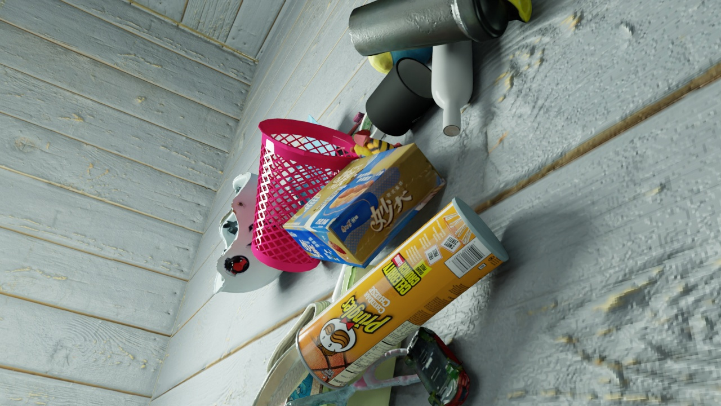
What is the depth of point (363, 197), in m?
0.663
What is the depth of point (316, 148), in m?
1.047
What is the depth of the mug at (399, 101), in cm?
77.2
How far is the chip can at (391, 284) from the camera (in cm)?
50.9
